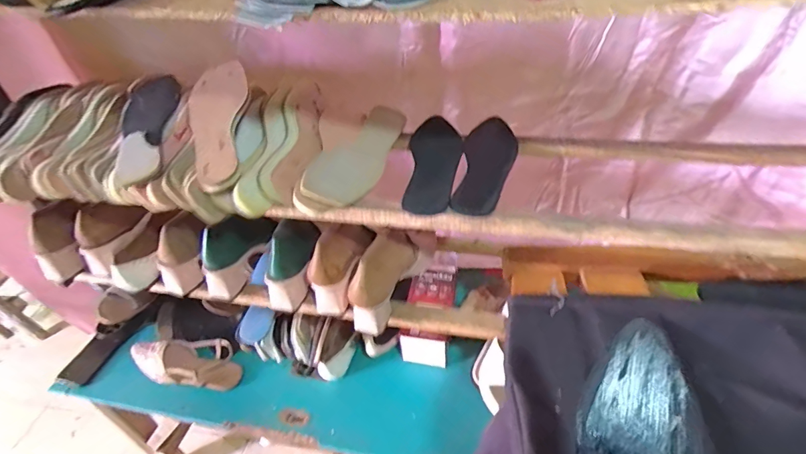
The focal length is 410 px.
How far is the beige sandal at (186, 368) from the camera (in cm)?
87.7
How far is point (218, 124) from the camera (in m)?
0.541
